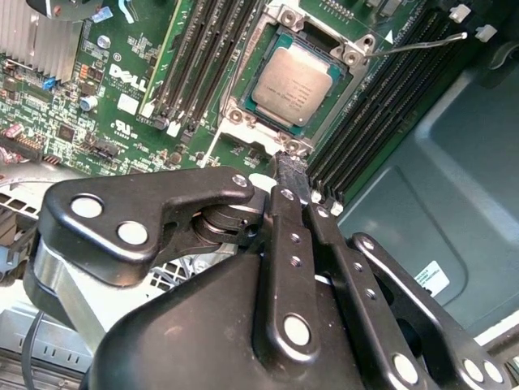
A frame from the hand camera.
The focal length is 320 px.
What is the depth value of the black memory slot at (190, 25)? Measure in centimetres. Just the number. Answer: 19.5
